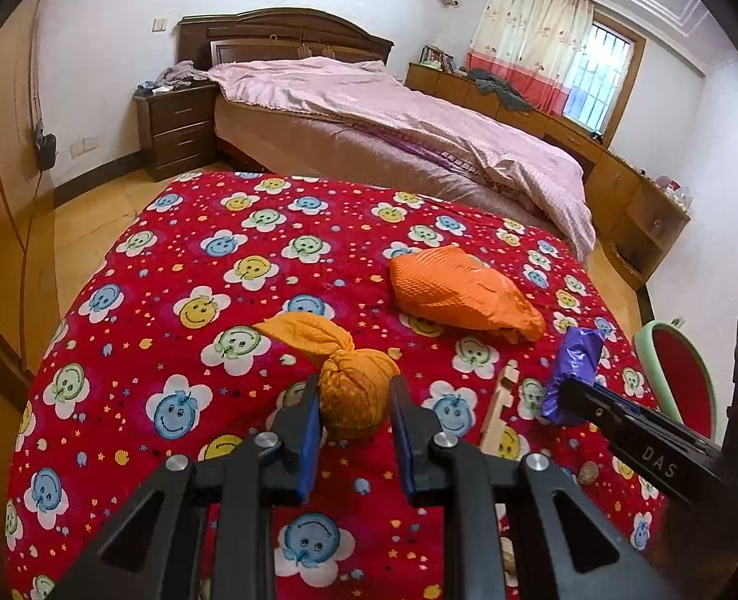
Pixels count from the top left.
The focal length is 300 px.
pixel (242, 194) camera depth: 29.4 cm
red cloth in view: Y
